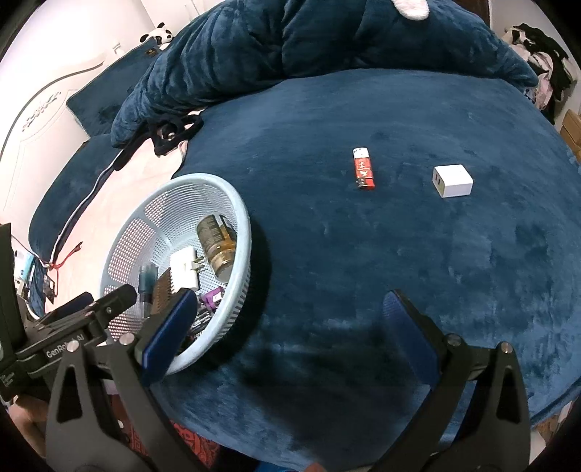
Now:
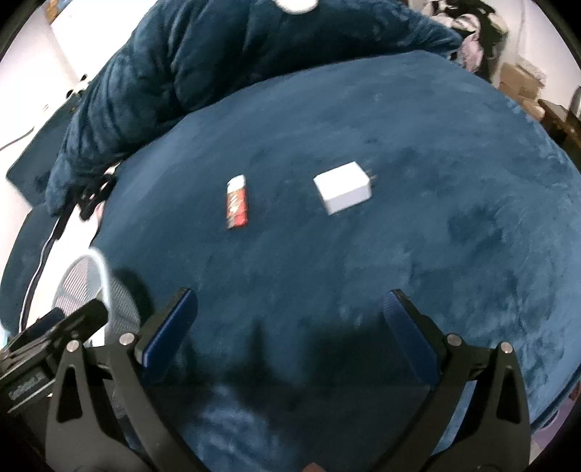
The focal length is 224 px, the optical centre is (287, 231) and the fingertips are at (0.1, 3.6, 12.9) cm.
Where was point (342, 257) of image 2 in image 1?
[451, 232]
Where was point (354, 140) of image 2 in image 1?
[457, 147]
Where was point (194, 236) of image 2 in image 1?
[323, 187]
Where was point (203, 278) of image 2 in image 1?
[332, 224]
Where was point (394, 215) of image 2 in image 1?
[484, 212]
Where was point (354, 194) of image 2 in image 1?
[462, 187]
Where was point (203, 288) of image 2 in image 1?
[333, 233]
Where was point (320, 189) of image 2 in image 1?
[439, 176]
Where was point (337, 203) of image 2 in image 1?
[449, 190]
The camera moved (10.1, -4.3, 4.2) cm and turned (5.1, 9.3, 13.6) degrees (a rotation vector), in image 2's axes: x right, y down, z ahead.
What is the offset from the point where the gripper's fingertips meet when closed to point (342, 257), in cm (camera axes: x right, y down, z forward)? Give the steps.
Match in image 1: (451, 232)
Lens distortion: too large to triangulate
Depth by eye ≈ 19.1 cm
Right of the camera = (x - centre x) * depth / focal length = (342 - 287) * 19.1 / 224 = 4.7 cm
Down from the camera = (y - centre y) * depth / focal length = (257 - 231) * 19.1 / 224 = 2.2 cm
From the fingertips = (right, down, depth) - fingertips = (4.7, 2.2, 19.1) - (0.1, 3.6, 12.9) = (4.6, -1.4, 6.2) cm
Between the fingers? no
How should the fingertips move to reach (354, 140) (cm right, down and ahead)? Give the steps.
Match in image 1: (457, 147)
Lens distortion: too large to triangulate
Depth by eye ≈ 27.1 cm
Right of the camera ≈ 9.0 cm
Down from the camera ≈ -12.1 cm
From the fingertips = (right, down, depth) - fingertips = (9.0, -12.1, 27.1) - (0.1, 3.6, 12.9) = (8.9, -15.7, 14.2) cm
Between the fingers? no
